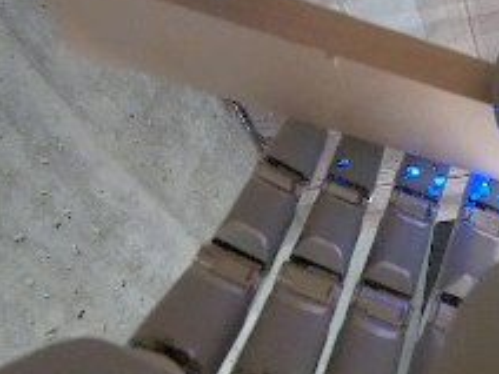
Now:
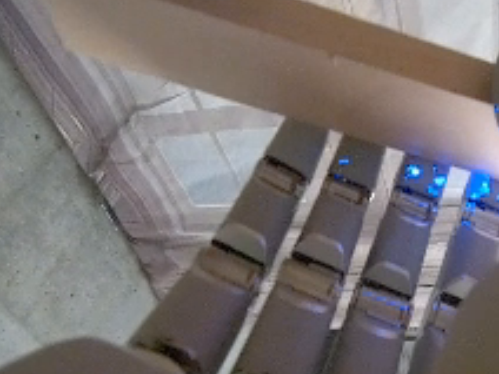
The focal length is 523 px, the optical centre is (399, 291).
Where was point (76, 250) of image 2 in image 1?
[215, 151]
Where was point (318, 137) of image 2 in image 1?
on the gripper
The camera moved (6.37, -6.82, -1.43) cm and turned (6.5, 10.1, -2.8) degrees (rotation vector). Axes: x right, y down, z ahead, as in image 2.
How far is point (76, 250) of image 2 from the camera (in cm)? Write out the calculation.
Match in image 1: (215, 151)
Lens distortion: small, but non-square pixels can throw off triangulation
Estimated depth ≈ 75.2 cm
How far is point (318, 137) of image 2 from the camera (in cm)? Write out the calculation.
Match in image 1: it moves with the camera, so can't triangulate
Estimated depth ≈ 13.9 cm
